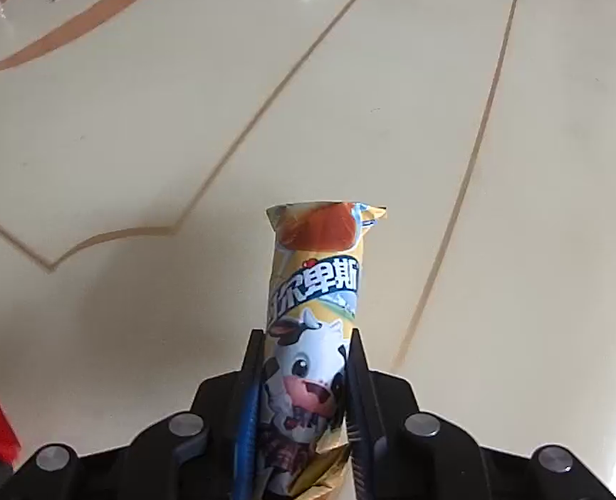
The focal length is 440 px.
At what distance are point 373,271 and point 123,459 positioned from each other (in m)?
0.115

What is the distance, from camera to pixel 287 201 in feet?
0.581

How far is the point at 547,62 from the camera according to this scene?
22.3cm

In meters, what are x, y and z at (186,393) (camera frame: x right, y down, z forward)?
(-0.042, 0.050, 0.142)

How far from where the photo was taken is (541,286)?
0.518ft

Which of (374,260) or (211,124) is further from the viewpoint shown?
(211,124)

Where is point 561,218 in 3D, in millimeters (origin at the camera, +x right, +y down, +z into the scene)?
(113, -13, 172)

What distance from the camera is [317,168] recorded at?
0.606 feet

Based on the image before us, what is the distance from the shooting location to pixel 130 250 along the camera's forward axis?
0.549 ft

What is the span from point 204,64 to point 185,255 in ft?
0.382

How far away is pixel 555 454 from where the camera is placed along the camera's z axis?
6.3cm

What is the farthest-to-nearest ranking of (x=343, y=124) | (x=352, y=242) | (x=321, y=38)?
(x=321, y=38)
(x=343, y=124)
(x=352, y=242)

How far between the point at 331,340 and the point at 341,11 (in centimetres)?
22.1

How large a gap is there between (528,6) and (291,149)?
0.223 meters

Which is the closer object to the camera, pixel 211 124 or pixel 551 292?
pixel 551 292

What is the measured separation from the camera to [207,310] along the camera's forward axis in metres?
0.156

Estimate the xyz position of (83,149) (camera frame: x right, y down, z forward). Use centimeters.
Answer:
(-11.1, -4.9, 19.4)

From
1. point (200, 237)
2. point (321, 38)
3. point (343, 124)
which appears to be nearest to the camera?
point (200, 237)

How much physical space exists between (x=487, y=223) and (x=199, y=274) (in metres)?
0.117

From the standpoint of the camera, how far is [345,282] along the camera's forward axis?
11.0 centimetres

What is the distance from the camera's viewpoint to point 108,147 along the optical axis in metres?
0.193

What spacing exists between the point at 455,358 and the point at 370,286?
0.041 metres

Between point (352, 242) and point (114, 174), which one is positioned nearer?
point (352, 242)
